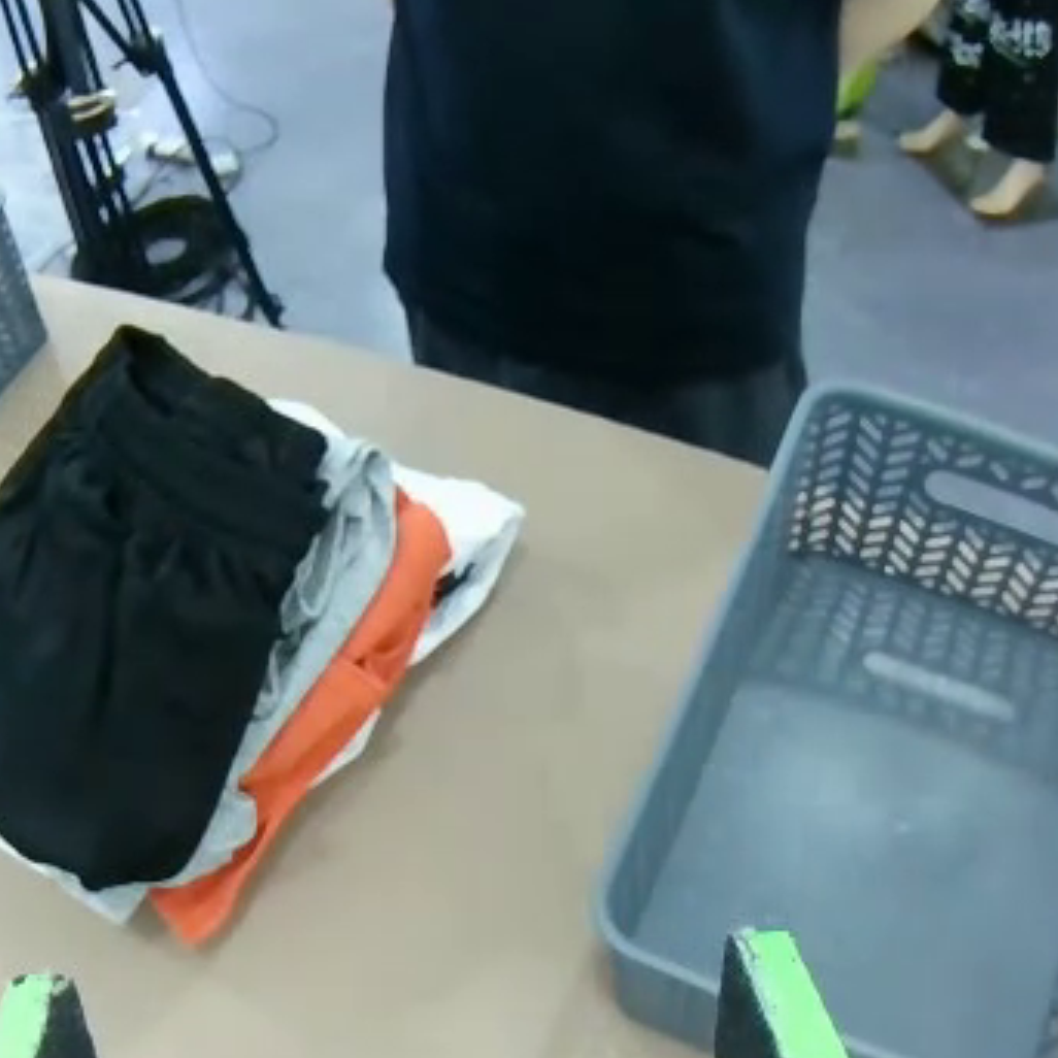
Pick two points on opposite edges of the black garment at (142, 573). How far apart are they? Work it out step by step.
Physical span ≈ 22.4 cm
Endpoints: (12, 847), (231, 386)
Span in pixels = √((231 - 12)² + (847 - 386)²) = 510 px
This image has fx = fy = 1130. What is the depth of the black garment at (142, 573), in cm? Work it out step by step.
Depth = focal length · physical span / span in pixels = 1130 · 22.4 / 510 = 49.6 cm
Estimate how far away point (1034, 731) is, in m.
0.542
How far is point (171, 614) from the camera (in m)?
0.446
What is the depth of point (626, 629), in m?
0.600
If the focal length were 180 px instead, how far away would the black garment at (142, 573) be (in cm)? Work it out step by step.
Depth = focal length · physical span / span in pixels = 180 · 22.4 / 510 = 7.9 cm
